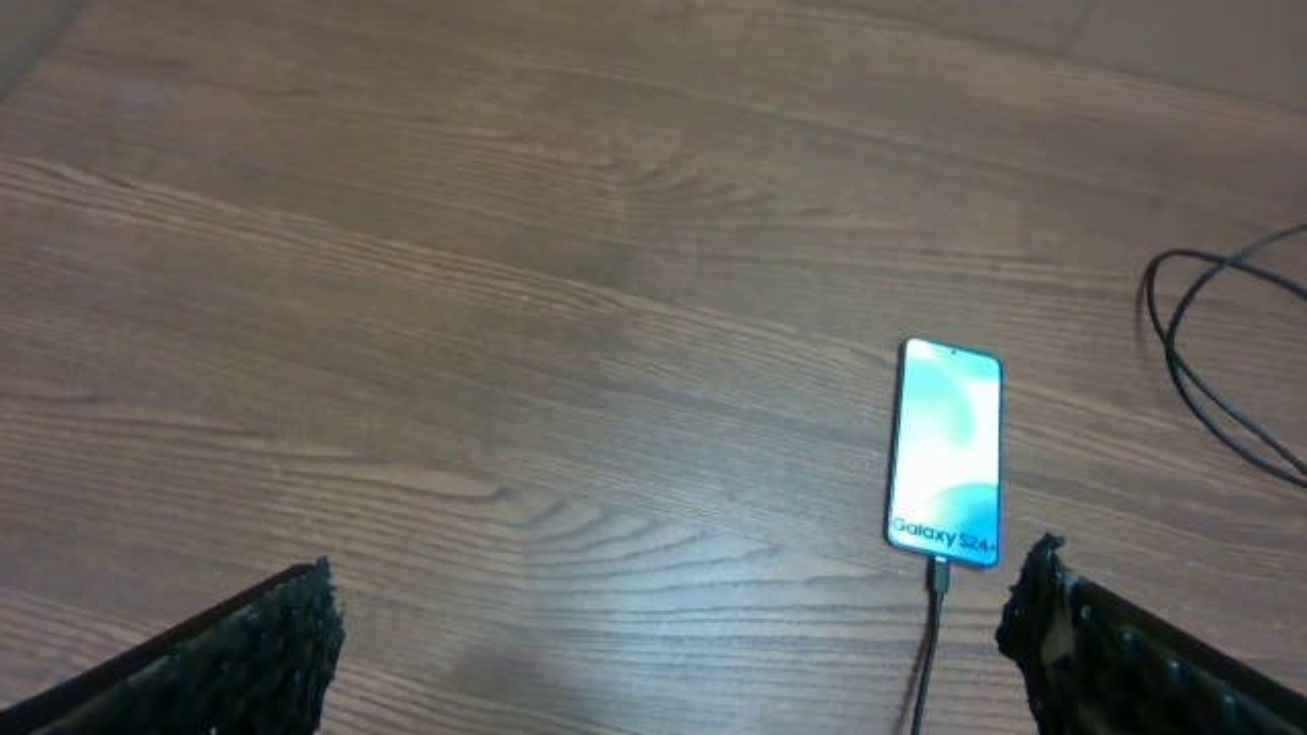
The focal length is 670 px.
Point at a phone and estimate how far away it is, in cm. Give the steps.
Position in the image: (946, 452)
Edges: (893, 449), (999, 456)
Size in pixels = sqrt((999 - 893)^2 + (456 - 449)^2) = 106 px
Real size ≈ 7.6 cm
Depth = focal length * real size / size in pixels = 670 * 7.6 / 106 = 48.0 cm
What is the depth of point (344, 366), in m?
0.452
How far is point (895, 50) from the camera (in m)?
0.632
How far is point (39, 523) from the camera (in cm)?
39.4
